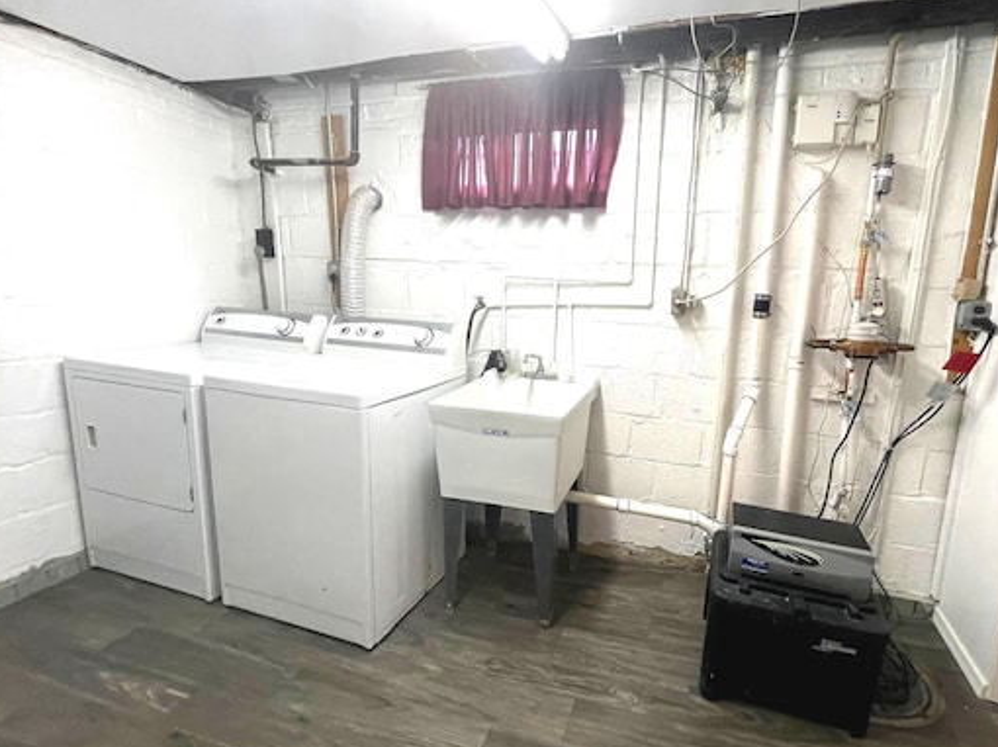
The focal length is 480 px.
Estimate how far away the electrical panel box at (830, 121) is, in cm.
170.9
